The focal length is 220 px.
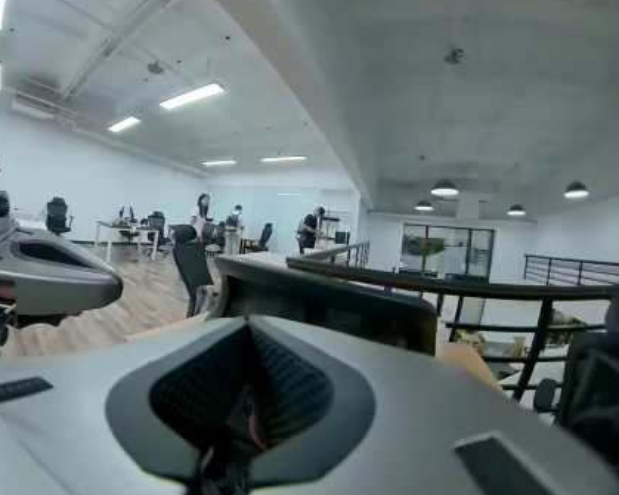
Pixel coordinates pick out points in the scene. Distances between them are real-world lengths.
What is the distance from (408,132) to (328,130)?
2.985m

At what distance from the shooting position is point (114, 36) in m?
1.176

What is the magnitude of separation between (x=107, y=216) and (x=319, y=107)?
19.448 feet

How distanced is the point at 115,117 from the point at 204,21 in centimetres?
408.3

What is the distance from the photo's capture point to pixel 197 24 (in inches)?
59.00

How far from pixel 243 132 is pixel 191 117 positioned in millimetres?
1303

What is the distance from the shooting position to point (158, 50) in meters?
1.781

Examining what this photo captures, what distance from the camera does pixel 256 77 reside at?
8.642 feet

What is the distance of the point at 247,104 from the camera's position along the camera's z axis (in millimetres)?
3403

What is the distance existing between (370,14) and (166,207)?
6366 mm

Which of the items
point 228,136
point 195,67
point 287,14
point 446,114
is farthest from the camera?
point 228,136

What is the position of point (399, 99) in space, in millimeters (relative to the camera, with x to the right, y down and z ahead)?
(1538, -2215, 3007)

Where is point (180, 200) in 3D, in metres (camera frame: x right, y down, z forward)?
(-3.726, -1.293, 5.632)

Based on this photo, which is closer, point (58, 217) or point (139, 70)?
point (139, 70)

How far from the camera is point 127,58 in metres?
1.744

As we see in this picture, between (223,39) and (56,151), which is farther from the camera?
(56,151)

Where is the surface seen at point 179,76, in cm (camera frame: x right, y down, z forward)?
(-190.4, -260.2, 233.8)

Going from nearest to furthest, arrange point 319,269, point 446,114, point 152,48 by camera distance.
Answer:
point 319,269 < point 152,48 < point 446,114

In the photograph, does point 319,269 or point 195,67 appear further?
point 195,67

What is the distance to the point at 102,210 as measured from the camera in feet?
13.305

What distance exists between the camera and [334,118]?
5.496 ft

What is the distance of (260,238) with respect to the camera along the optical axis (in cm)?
539.0

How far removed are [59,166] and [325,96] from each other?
6.098 meters
